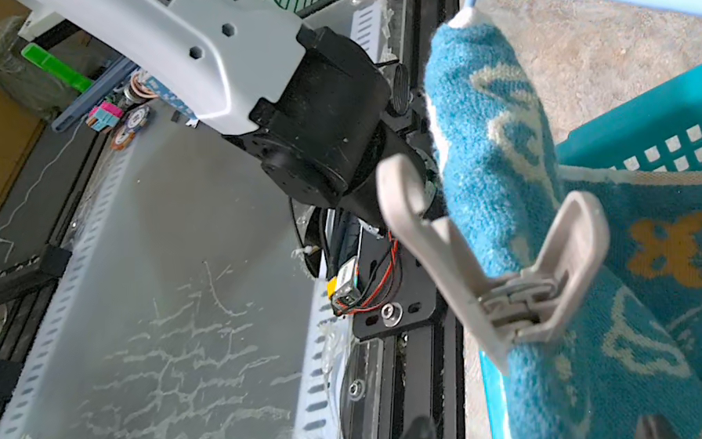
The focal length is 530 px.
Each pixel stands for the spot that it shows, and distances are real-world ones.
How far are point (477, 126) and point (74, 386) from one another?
22.06 inches

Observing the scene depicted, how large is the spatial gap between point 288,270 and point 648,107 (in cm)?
34.1

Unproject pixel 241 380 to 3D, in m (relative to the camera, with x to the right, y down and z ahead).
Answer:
(-0.073, 0.112, 0.470)

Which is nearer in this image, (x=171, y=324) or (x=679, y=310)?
(x=679, y=310)

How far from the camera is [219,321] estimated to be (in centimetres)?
51.8

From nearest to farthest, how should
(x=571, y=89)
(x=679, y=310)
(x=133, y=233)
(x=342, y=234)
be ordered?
(x=679, y=310) < (x=571, y=89) < (x=342, y=234) < (x=133, y=233)

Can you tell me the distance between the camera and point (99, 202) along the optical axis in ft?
2.526

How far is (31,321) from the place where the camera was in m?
0.724

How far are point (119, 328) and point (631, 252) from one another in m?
0.522

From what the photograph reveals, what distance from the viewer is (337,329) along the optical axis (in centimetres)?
41.8

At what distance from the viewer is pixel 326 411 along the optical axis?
40.2 cm

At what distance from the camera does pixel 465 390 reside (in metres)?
0.334

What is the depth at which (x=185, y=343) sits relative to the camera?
0.536m

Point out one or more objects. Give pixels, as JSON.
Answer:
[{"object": "beige clothespin", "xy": [568, 258]}]

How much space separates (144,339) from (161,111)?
1.041ft

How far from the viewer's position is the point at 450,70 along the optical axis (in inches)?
6.20

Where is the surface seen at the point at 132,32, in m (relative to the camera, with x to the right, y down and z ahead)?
(-0.096, -0.083, 0.283)

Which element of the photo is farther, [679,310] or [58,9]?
[58,9]
